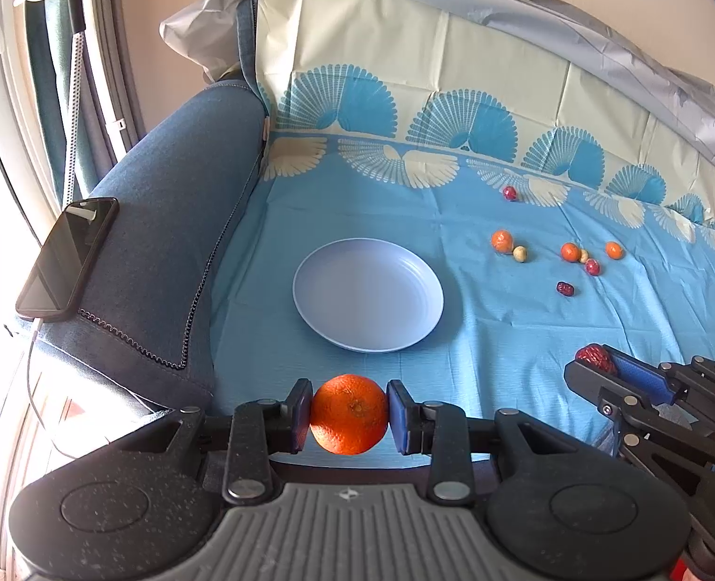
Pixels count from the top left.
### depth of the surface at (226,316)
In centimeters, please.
41.7 cm.

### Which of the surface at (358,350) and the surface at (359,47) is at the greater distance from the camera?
The surface at (359,47).

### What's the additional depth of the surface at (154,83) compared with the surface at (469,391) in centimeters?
39.8 cm.

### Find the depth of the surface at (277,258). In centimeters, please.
50.0 cm.

